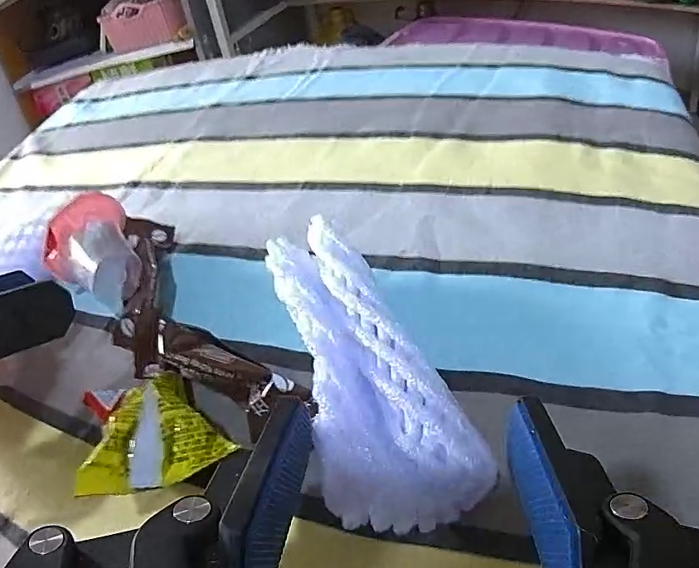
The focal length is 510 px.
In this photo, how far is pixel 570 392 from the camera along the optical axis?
147 millimetres

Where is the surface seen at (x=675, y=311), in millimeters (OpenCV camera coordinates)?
(118, 10, 158)

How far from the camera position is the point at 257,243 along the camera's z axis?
0.767 ft

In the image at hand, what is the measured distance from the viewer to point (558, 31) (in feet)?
2.837

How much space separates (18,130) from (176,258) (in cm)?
134.3

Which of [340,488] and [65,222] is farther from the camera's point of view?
[65,222]

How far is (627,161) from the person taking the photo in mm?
226

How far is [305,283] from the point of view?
0.536 feet

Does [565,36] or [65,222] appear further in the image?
[565,36]

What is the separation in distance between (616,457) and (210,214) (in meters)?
0.219

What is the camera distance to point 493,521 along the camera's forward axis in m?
0.126

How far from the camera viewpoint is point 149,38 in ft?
2.953

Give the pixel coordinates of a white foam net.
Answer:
(376,382)

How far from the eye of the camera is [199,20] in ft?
2.817

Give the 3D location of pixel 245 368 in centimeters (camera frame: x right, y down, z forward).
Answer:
(-3.4, 2.7, 16.0)

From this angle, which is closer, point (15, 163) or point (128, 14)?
point (15, 163)

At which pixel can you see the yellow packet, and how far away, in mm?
(160, 432), 141 mm

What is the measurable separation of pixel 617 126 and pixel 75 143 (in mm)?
419

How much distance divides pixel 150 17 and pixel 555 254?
971 mm
